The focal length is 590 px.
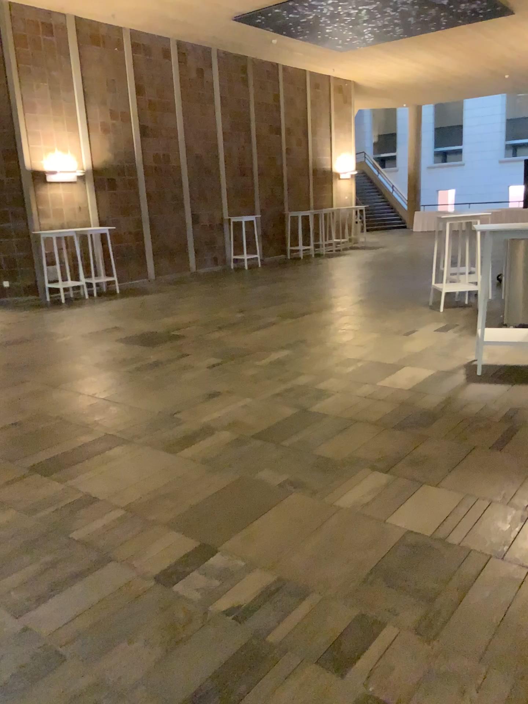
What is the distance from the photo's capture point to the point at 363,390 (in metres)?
4.60

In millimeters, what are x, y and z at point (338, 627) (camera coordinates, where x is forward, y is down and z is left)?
(2088, 1008, -269)

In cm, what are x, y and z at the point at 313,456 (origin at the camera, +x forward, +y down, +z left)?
(349, 67, -30)

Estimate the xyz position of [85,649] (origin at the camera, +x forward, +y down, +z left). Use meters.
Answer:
(2.05, 1.06, 0.62)

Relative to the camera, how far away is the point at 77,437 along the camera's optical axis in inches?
156

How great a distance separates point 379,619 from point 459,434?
5.94 ft

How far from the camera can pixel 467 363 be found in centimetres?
498

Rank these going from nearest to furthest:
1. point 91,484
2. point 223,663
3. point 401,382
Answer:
point 223,663 → point 91,484 → point 401,382

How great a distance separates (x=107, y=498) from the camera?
312 cm

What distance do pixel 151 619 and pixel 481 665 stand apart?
1.15m

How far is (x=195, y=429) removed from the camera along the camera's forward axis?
399 cm

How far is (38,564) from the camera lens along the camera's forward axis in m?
2.56

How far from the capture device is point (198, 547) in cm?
262

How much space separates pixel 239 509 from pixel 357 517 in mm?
586

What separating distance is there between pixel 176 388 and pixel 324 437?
158 centimetres

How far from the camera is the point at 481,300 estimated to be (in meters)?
4.70

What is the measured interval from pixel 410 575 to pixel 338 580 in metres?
0.29

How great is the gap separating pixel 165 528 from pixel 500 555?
1.50m

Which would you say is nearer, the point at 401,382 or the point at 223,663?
the point at 223,663

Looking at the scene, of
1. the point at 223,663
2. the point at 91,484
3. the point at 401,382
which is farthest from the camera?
the point at 401,382

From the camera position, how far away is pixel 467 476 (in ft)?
10.3
